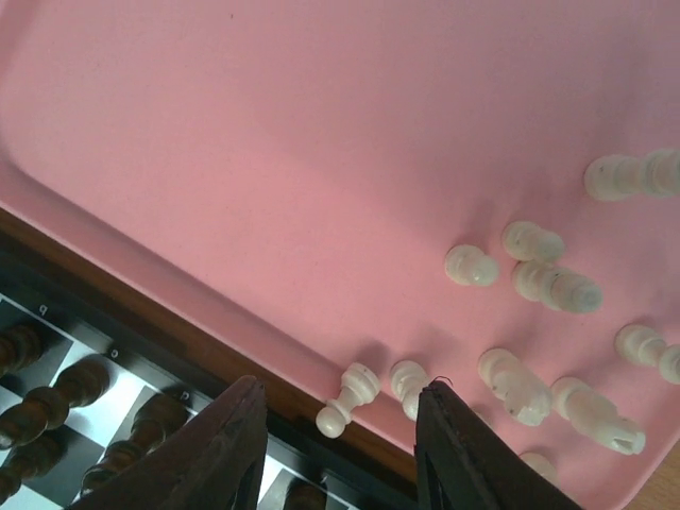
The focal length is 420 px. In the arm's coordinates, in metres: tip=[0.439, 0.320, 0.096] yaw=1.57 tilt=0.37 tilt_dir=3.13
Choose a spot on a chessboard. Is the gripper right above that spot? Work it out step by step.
Chessboard: pixel (96, 425)
Spot straight below the gripper: (346, 321)
Error right in the image: about -0.098 m
Error up in the image: about -0.039 m
Image right, in the arm's axes = (cos(yaw), sin(yaw)) = (cos(1.57), sin(1.57)) = (0.001, 1.000)
Image up, in the arm's axes = (-sin(yaw), cos(yaw)) = (-1.000, 0.001)
Move = error right * image right + error up * image up = -0.098 * (0.001, 1.000) + (-0.039) * (-1.000, 0.001) = (0.039, -0.098) m
New position = tip + move = (0.439, 0.320) + (0.039, -0.098) = (0.478, 0.222) m
Length of the move = sqrt(0.039^2 + (-0.098)^2) = 0.105 m
Lined up (within 0.02 m)? 0.105 >= 0.02, so no
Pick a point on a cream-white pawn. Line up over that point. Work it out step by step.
Cream-white pawn: pixel (359, 390)
Spot straight below the gripper: (346, 321)
Error right in the image: about 0.005 m
Error up in the image: about -0.024 m
Image right, in the arm's axes = (cos(yaw), sin(yaw)) = (cos(1.57), sin(1.57)) = (0.001, 1.000)
Image up, in the arm's axes = (-sin(yaw), cos(yaw)) = (-1.000, 0.001)
Move = error right * image right + error up * image up = 0.005 * (0.001, 1.000) + (-0.024) * (-1.000, 0.001) = (0.024, 0.005) m
New position = tip + move = (0.439, 0.320) + (0.024, 0.005) = (0.463, 0.325) m
Length of the move = sqrt(0.024^2 + 0.005^2) = 0.025 m
Lined up before the move (within 0.02 m)? 0.025 >= 0.02, so no
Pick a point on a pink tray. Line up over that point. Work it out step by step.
Pink tray: pixel (272, 164)
Spot straight below the gripper: (346, 321)
Error right in the image: about -0.029 m
Error up in the image: about 0.063 m
Image right, in the arm's axes = (cos(yaw), sin(yaw)) = (cos(1.57), sin(1.57)) = (0.001, 1.000)
Image up, in the arm's axes = (-sin(yaw), cos(yaw)) = (-1.000, 0.001)
Move = error right * image right + error up * image up = -0.029 * (0.001, 1.000) + 0.063 * (-1.000, 0.001) = (-0.063, -0.029) m
New position = tip + move = (0.439, 0.320) + (-0.063, -0.029) = (0.376, 0.291) m
Length of the move = sqrt((-0.063)^2 + (-0.029)^2) = 0.069 m
Lined up before the move (within 0.02 m)? 0.069 >= 0.02, so no
